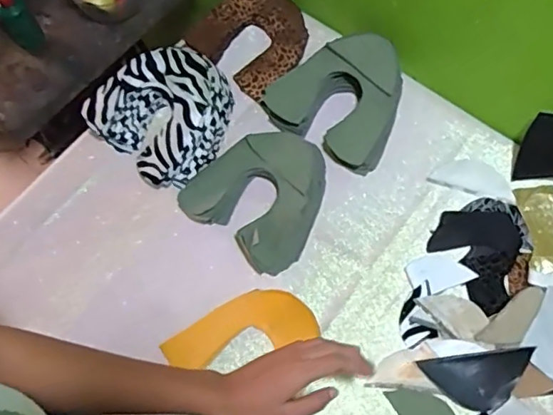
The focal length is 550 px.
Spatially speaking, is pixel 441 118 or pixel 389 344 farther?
pixel 441 118

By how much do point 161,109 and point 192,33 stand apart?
124mm

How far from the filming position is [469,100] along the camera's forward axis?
74.8cm

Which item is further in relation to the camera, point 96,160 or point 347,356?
point 96,160

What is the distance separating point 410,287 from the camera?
67.7 centimetres

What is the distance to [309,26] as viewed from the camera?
812 mm

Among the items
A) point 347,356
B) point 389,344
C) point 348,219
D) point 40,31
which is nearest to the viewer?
point 347,356

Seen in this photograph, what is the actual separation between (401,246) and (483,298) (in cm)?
11.5

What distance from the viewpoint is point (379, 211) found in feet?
2.37

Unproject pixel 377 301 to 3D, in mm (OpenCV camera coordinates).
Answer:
(124, 115, 676)

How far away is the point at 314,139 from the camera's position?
773 mm

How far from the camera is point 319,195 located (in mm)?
710

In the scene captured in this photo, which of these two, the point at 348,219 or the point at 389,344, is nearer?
the point at 389,344

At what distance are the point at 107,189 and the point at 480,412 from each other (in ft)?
1.75

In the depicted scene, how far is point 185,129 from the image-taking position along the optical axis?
27.71 inches

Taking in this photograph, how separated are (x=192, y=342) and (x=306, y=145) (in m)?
0.29

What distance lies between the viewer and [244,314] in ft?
2.18

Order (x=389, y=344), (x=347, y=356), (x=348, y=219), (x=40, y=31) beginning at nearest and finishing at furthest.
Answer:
(x=347, y=356) → (x=389, y=344) → (x=348, y=219) → (x=40, y=31)

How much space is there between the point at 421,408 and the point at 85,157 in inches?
20.84

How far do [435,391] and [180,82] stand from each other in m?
0.49

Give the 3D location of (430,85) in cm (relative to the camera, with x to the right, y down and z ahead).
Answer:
(21.5, -16.9, 76.9)

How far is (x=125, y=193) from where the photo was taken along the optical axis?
737 mm

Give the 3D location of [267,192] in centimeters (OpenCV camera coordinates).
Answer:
(-1.2, -2.1, 75.7)
